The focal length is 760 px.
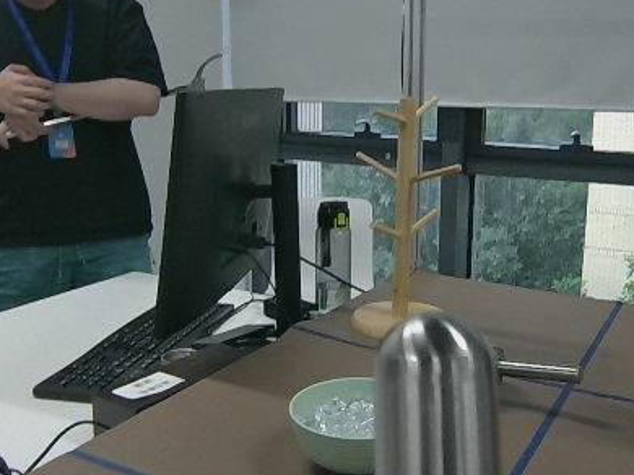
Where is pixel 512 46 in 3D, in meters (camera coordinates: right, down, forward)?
(0.637, -0.623, 2.407)

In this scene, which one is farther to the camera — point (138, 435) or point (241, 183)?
point (241, 183)

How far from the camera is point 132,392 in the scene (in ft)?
3.24

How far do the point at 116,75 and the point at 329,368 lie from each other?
1.09 m

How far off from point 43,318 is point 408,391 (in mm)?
1475

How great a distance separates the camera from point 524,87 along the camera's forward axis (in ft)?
7.94

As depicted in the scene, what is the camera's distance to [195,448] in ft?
2.55

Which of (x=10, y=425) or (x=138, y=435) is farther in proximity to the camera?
(x=10, y=425)

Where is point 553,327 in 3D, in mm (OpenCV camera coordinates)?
(356, 137, 1117)

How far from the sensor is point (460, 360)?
129mm

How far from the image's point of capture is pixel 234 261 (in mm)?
1204

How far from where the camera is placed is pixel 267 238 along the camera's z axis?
4.427ft

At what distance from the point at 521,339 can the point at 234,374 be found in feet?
1.35

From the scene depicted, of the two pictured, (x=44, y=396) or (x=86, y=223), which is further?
(x=86, y=223)

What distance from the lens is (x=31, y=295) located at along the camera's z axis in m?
1.84

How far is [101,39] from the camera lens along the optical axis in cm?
176.8

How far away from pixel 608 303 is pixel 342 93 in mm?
1670

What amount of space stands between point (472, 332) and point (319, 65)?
105.82 inches

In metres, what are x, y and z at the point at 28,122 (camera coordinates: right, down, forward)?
(-0.579, -0.232, 1.584)

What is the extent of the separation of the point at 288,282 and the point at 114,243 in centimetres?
80.9

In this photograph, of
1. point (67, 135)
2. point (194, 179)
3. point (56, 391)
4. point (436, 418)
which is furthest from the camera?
point (67, 135)

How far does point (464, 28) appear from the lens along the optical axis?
2474mm

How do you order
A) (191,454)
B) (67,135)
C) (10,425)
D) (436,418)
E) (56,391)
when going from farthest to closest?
(67,135)
(56,391)
(10,425)
(191,454)
(436,418)
